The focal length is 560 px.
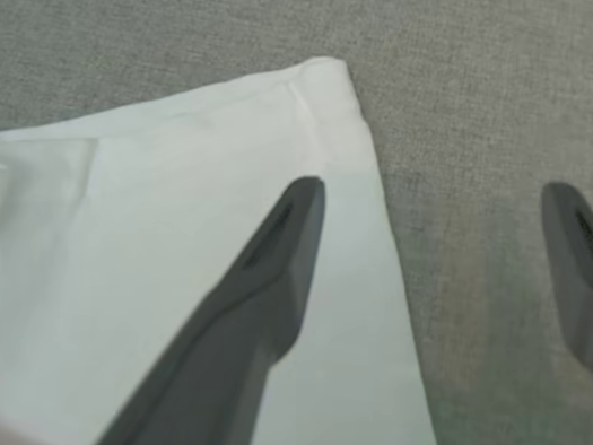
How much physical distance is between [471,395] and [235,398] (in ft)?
0.276

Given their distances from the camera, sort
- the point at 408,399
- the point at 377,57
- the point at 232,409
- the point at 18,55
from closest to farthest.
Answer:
1. the point at 232,409
2. the point at 408,399
3. the point at 377,57
4. the point at 18,55

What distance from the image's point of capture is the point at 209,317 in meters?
0.081

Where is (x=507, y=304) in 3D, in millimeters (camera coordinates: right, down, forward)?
(54, 22, 138)

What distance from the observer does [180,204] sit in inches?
6.29

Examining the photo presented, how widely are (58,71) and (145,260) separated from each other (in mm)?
65

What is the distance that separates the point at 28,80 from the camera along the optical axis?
7.08 inches

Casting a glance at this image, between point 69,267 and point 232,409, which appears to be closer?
point 232,409

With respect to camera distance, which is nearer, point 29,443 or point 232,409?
point 232,409

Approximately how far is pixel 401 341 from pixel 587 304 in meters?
0.071

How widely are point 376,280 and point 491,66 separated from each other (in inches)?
2.81

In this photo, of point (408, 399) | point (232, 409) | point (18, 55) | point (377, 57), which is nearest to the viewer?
point (232, 409)

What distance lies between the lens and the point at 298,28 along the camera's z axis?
0.167 meters

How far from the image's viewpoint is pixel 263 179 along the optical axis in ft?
0.513

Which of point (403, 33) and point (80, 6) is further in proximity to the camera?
point (80, 6)

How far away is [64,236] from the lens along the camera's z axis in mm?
164

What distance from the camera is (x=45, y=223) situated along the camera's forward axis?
165mm

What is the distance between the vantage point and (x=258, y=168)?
0.157 metres

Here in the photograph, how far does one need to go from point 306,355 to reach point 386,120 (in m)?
0.067

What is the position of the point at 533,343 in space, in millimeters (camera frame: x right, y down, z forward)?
(60, 32, 135)

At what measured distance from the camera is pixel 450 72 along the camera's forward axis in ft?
0.507

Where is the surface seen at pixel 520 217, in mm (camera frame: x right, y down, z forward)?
(60, -1, 142)

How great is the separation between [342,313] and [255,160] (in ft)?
0.157
